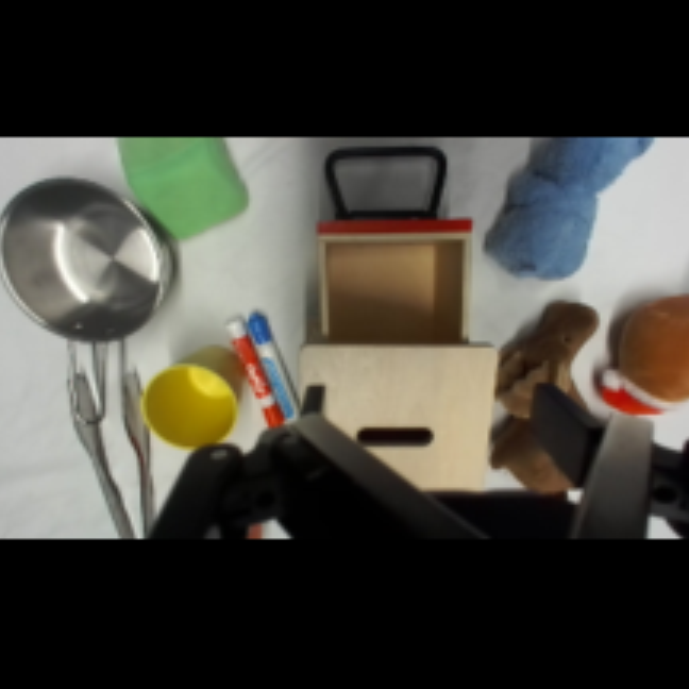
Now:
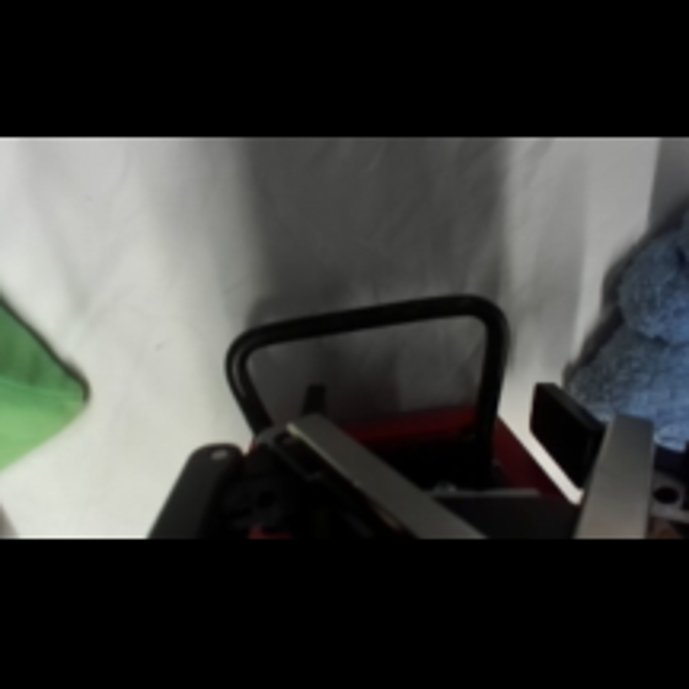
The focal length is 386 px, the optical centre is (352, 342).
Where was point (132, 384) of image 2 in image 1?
[269, 202]
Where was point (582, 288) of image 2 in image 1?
[493, 191]
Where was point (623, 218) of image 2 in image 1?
[514, 158]
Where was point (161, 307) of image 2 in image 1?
[294, 163]
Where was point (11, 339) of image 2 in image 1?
[229, 161]
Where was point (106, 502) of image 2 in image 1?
[236, 271]
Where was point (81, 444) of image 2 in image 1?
[234, 232]
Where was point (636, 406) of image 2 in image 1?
[508, 239]
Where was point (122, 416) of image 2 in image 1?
[260, 219]
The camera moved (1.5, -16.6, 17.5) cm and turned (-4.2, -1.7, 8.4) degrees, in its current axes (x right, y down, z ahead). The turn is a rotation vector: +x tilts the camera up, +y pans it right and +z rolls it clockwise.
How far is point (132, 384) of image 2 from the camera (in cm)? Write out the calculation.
Match in image 1: (269, 202)
Lens distortion: small
Without the rotation = (269, 202) rotated by (4.2, 1.7, -8.4) degrees = (257, 184)
Disparity in y = 184 - 384 = -200 px
Pixels from centre = 184 - 342 = -158 px
Depth = (focal length * move down - pixels from centre * move ahead) / disparity = (386 * (-16.6) - (-158) * 17.5) / (-200) = (-6407.6 - (-2765)) / (-200) = -3642.6 / (-200) = 18.2 cm
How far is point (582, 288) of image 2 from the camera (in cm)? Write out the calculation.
Match in image 1: (493, 191)
Lens distortion: small
Without the rotation = (493, 191) rotated by (4.2, 1.7, -8.4) degrees = (484, 135)
Disparity in y = 135 - 288 = -153 px
Pixels from centre = 135 - 342 = -207 px
Depth = (focal length * move down - pixels from centre * move ahead) / disparity = (386 * (-16.6) - (-207) * 17.5) / (-153) = (-6407.6 - (-3622.5)) / (-153) = -2785.1 / (-153) = 18.2 cm
